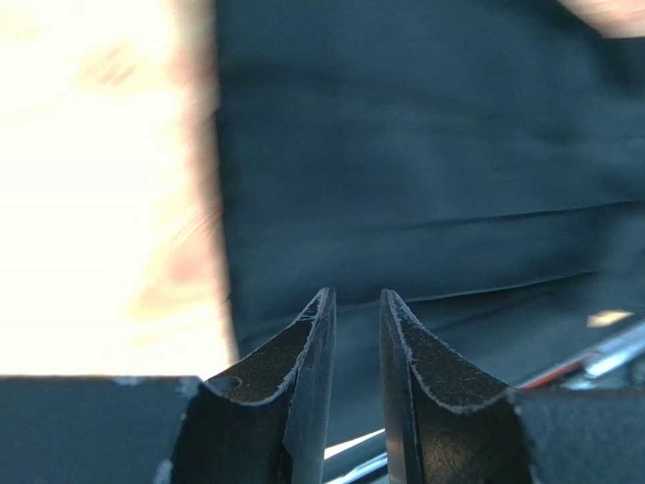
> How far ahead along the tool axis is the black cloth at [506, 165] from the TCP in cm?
17.4 cm
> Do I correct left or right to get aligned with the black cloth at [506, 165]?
right
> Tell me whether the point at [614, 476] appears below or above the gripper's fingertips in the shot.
below
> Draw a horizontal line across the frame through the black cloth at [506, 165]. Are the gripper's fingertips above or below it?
below
